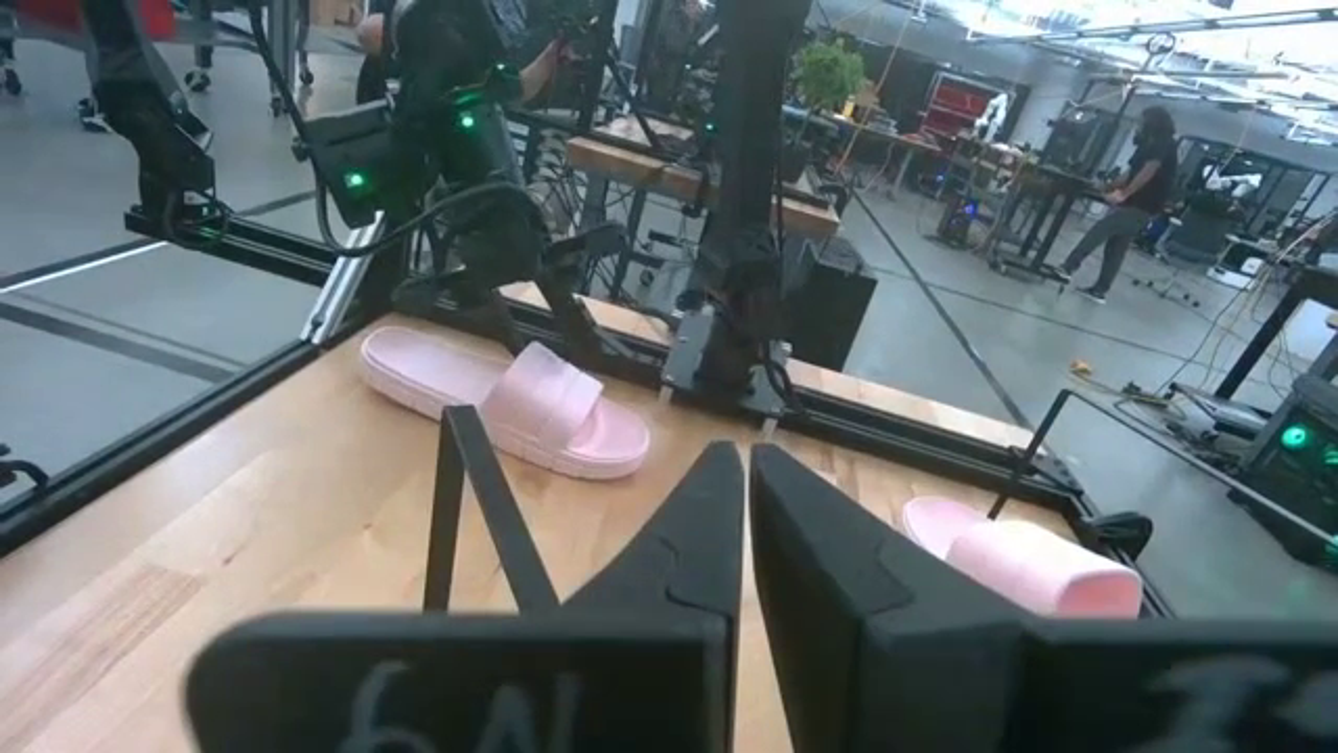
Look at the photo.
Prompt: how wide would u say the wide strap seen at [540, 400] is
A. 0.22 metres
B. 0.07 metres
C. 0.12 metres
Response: B.

